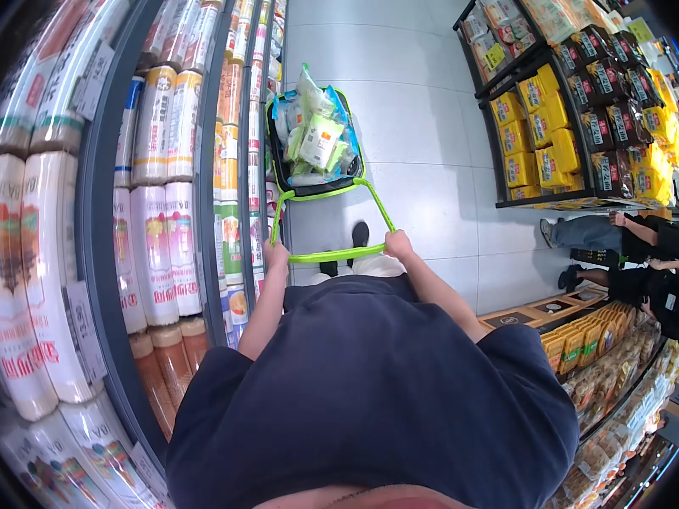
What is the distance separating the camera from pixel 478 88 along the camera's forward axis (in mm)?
1520

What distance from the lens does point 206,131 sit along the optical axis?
1.517 feet

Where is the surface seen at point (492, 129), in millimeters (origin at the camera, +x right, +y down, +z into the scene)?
(1157, -930, 1536)

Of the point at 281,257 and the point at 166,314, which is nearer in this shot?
the point at 166,314

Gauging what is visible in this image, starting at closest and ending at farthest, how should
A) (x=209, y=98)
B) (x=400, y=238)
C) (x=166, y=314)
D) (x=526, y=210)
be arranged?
(x=166, y=314) < (x=209, y=98) < (x=400, y=238) < (x=526, y=210)

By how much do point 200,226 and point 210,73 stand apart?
368 mm

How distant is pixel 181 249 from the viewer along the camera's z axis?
41.4cm

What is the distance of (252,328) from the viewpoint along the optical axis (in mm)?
485

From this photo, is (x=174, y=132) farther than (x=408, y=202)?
No

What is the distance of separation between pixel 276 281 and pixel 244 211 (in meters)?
0.321

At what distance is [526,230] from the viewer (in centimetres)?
163.3

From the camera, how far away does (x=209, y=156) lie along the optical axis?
47.9 cm

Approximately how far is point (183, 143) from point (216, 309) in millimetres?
346

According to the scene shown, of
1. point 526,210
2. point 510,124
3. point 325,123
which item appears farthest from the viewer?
point 526,210

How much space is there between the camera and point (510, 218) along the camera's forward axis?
1.627 metres

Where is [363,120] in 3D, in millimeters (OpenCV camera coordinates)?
(168, -900, 1574)

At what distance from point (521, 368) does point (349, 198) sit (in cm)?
136.7

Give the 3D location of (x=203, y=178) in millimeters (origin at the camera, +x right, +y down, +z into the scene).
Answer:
(-275, -155, 462)

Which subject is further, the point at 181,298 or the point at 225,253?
the point at 225,253

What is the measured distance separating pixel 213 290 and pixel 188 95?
0.421 metres

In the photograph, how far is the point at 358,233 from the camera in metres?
1.523

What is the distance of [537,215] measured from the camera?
1628mm

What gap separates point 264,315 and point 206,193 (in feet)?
0.916
